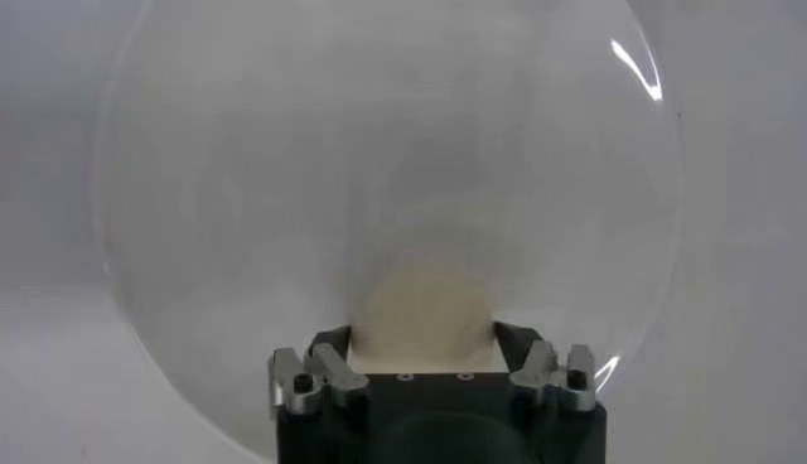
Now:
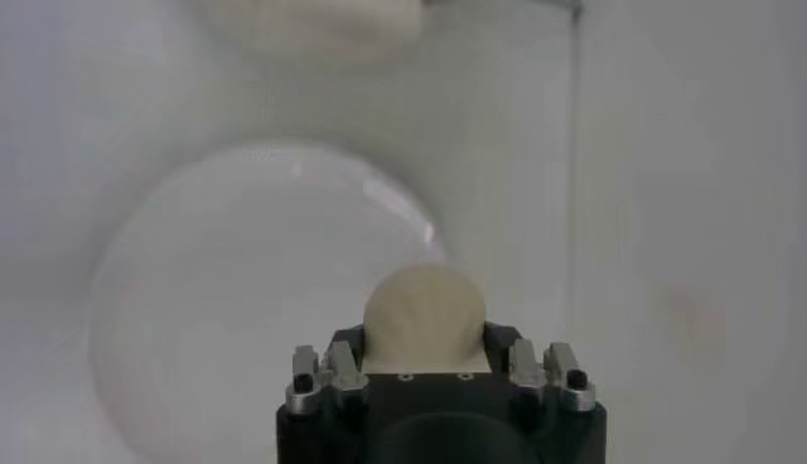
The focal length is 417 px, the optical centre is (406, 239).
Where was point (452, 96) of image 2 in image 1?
out of view
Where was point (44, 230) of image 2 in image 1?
[23, 45]
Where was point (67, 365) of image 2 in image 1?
[82, 267]
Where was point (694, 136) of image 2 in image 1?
out of view
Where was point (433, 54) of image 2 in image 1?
out of view
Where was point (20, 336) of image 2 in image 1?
[8, 219]
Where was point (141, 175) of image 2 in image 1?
out of view
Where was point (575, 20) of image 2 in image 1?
out of view
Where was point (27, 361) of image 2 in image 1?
[23, 259]
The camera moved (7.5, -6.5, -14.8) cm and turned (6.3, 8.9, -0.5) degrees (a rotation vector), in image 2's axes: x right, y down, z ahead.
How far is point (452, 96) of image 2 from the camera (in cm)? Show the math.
In image 1: out of view, so can't triangulate
Depth by eye ~ 45.1 cm
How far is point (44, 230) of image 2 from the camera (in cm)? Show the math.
In image 1: (23, 45)
Lens distortion: small
With the camera's turn undone = (23, 45) rotated by (-6.3, -8.9, 0.5) degrees = (-91, 66)
Shift in y = 66 - 230 = -164 px
Pixels from centre = 66 - 239 = -173 px
Depth = (focal length * move down - pixels from centre * move ahead) / shift = (417 * (-6.5) - (-173) * (-14.8)) / (-164) = (-2710.5 - 2560.4) / (-164) = -5270.9 / (-164) = 32.1 cm
